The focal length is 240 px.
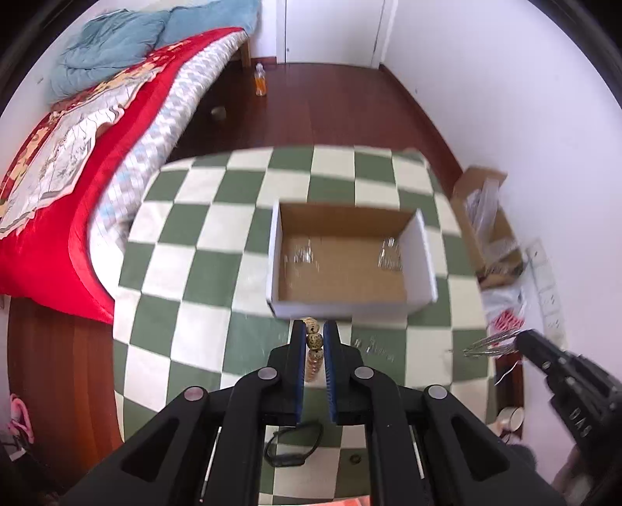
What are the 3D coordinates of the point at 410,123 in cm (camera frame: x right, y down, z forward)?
(62.7, -90.0, 124.6)

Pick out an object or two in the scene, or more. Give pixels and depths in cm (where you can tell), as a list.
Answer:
- red bed [58,175]
- small ring [355,459]
- wooden bead bracelet [314,343]
- black watch [294,444]: 22.4 cm
- open white cardboard box [350,306]: 23.4 cm

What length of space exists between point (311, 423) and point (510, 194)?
1.01 meters

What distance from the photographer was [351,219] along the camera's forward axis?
0.987ft

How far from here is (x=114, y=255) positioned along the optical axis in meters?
0.31

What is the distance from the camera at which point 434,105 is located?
107.9cm

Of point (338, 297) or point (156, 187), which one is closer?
point (338, 297)

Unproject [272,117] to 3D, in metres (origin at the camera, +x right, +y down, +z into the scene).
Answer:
(-0.228, -0.827, 1.155)

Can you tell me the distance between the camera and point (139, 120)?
0.41m

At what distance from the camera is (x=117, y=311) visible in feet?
0.88

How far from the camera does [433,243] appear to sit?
34.6 cm

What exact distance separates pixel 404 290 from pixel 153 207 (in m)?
0.43

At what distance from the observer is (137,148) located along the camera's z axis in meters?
0.39

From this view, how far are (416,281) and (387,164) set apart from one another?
24.8cm

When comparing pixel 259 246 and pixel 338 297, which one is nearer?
pixel 338 297

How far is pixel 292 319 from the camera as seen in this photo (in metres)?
0.29

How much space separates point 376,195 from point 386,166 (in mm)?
83

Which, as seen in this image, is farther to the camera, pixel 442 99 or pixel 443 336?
pixel 442 99
